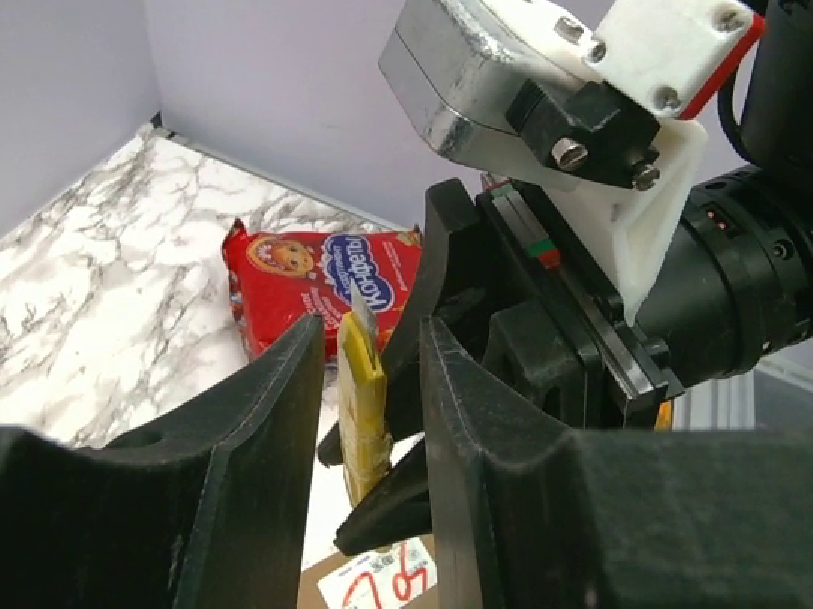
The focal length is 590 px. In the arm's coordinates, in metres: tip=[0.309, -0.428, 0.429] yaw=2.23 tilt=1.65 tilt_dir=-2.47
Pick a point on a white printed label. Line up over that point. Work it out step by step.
White printed label: at (380, 579)
Where the gripper would land: (350, 431)
Offset right in the picture ≈ 0.042 m
Offset up in the picture ≈ 0.028 m (measured parallel to the ground, though from here the point appears below the landing spot)
Picture right, in the arm's axes = (cos(yaw), sin(yaw)) = (cos(2.23), sin(2.23)) = (-0.612, 0.790)
Picture up, in the arm's axes = (-sin(yaw), cos(yaw)) = (-0.790, -0.612)
Move = offset right * picture right + offset up * picture up = 0.042 * (-0.612, 0.790) + 0.028 * (-0.790, -0.612) = (-0.048, 0.016) m
Target = tip + move = (0.309, -0.428) + (-0.048, 0.016) = (0.261, -0.412) m
Length of the move = sqrt((-0.048)^2 + 0.016^2) = 0.051 m
Lined up before moving (within 0.02 m)? 0.051 >= 0.02, so no
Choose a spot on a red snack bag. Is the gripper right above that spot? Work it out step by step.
Red snack bag: at (293, 275)
Where the gripper would land: (350, 431)
Offset right in the picture ≈ -0.048 m
Offset up in the picture ≈ 0.307 m
Picture right, in the arm's axes = (cos(yaw), sin(yaw)) = (cos(2.23), sin(2.23)) = (-0.612, 0.790)
Picture up, in the arm's axes = (-sin(yaw), cos(yaw)) = (-0.790, -0.612)
Move = offset right * picture right + offset up * picture up = -0.048 * (-0.612, 0.790) + 0.307 * (-0.790, -0.612) = (-0.213, -0.226) m
Target = tip + move = (0.309, -0.428) + (-0.213, -0.226) = (0.096, -0.654) m
Length of the move = sqrt((-0.213)^2 + (-0.226)^2) = 0.311 m
Lined up (within 0.02 m)? 0.311 >= 0.02, so no
